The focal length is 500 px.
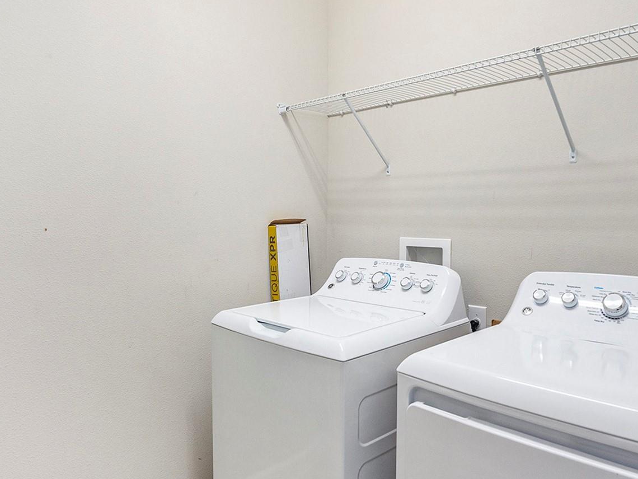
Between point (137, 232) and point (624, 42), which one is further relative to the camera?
point (137, 232)

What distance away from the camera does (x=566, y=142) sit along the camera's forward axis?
153 centimetres

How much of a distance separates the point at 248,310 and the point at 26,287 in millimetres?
651

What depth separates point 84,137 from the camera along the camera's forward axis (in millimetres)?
1618

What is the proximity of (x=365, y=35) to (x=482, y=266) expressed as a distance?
115 centimetres

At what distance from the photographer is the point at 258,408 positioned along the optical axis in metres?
1.46

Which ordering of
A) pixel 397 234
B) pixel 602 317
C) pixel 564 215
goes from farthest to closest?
pixel 397 234, pixel 564 215, pixel 602 317

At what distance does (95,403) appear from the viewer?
168 cm

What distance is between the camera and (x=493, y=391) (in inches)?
36.9

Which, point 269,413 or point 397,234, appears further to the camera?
point 397,234

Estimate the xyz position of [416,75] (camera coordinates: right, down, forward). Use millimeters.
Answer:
(393, -664, 1958)

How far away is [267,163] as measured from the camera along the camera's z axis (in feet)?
6.90

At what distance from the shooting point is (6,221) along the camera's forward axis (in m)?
1.49

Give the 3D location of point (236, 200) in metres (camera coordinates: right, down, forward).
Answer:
(-0.33, -0.16, 2.00)

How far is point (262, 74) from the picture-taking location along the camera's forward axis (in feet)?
6.80

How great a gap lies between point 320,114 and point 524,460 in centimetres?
177

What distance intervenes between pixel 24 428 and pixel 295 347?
2.88ft

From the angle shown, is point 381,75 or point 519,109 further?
point 381,75

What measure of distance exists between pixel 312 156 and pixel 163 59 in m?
0.77

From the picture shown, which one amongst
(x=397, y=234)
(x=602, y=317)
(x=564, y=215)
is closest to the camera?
(x=602, y=317)

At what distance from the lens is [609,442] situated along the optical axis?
0.79 m

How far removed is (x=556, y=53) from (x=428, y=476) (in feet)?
4.25

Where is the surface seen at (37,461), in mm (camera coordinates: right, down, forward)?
(-839, 661, 1569)
